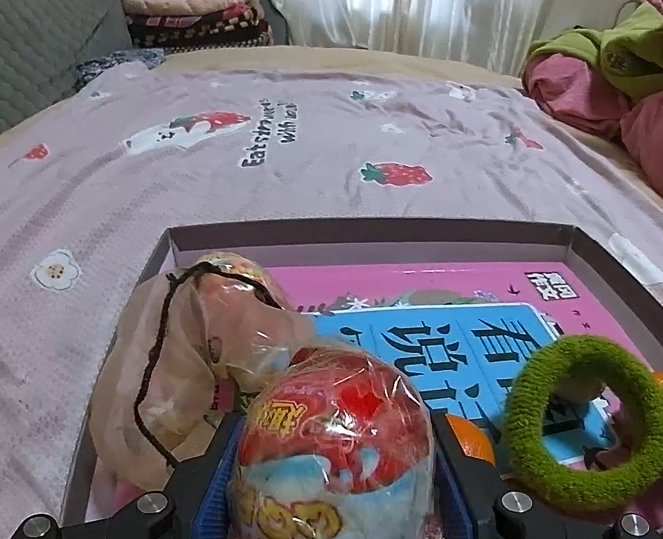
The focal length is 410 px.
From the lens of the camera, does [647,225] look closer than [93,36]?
Yes

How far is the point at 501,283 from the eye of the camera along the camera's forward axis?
26.0cm

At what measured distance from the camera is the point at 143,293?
130mm

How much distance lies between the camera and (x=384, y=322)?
0.222 metres

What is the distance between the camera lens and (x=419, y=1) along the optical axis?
2.228 m

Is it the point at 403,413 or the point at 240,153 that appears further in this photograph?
the point at 240,153

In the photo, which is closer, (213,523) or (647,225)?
(213,523)

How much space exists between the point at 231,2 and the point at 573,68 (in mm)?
1398

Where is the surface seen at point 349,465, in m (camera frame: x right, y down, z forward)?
(0.003, 0.036, 0.070)

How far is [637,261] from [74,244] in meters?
0.477

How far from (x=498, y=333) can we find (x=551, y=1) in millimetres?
3219

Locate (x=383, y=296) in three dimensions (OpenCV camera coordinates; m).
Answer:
(0.030, 0.016, 0.242)

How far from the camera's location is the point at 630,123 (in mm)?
613

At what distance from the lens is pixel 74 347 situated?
0.191 m

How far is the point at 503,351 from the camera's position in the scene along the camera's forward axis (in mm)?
204

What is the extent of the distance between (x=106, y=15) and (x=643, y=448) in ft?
5.673

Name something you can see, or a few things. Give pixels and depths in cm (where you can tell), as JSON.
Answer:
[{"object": "beige drawstring pouch", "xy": [185, 352], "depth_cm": 12.0}, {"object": "green fuzzy ring", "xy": [589, 422]}, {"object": "shallow grey box", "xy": [372, 232], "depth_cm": 27.2}, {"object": "pink strawberry-print sheet", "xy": [212, 172], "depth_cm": 38.1}]

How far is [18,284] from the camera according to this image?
0.730 ft
